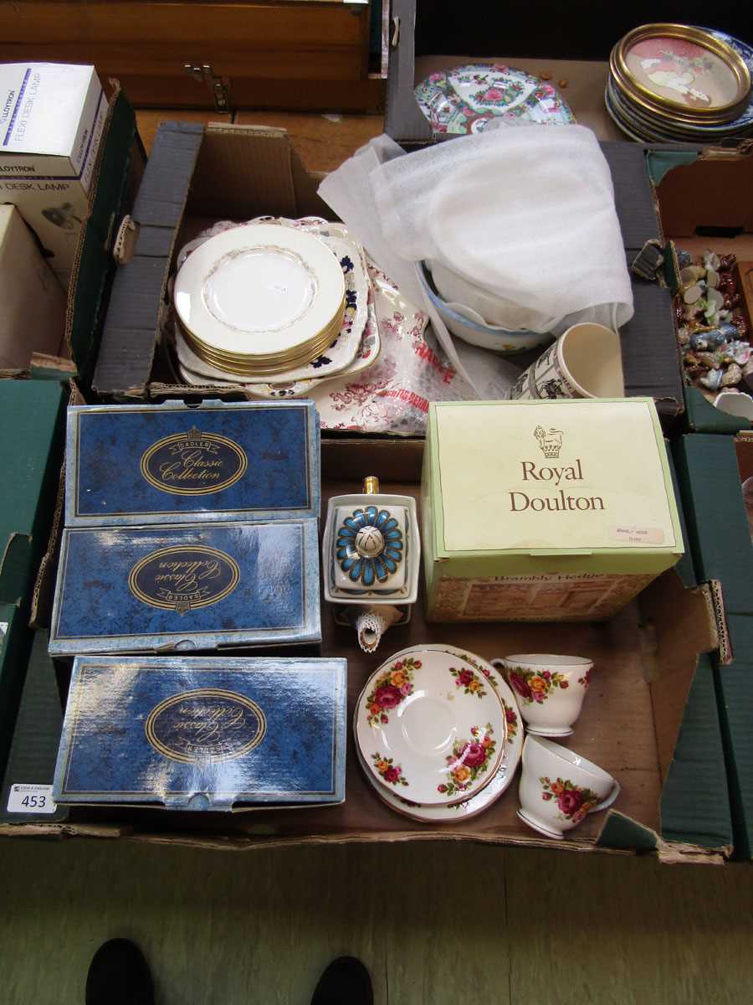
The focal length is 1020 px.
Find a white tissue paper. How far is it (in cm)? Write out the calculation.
Position in the image: (494, 222)
Opposite edges: (325, 180), (623, 255)
Size in pixels = sqrt((623 - 325)**2 + (255 - 180)**2) = 307 px
Physical size ~ 32.1 cm
Depth = focal length * physical size / size in pixels = 1020 * 32.1 / 307 = 106.7 cm
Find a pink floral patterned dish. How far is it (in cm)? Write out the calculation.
Position in the image: (501, 772)
Opposite edges: (431, 822), (495, 669)
Size in pixels = sqrt((495 - 431)**2 + (822 - 669)**2) = 166 px
Physical size ~ 15.9 cm
Depth = focal length * physical size / size in pixels = 1020 * 15.9 / 166 = 97.7 cm
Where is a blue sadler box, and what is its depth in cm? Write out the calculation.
Position in the image: (202, 733)
Opposite edges: (62, 734), (343, 730)
Size in pixels = sqrt((343 - 62)**2 + (734 - 730)**2) = 281 px
Physical size ~ 23.1 cm
Depth = focal length * physical size / size in pixels = 1020 * 23.1 / 281 = 83.9 cm
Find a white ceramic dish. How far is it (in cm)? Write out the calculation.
Position in the image: (326, 358)
Opposite edges: (210, 378), (366, 301)
Size in pixels = sqrt((366 - 210)**2 + (378 - 301)**2) = 174 px
Physical size ~ 18.2 cm
Depth = focal length * physical size / size in pixels = 1020 * 18.2 / 174 = 106.7 cm
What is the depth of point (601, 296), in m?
1.016
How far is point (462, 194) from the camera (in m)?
1.061
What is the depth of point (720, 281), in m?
1.272
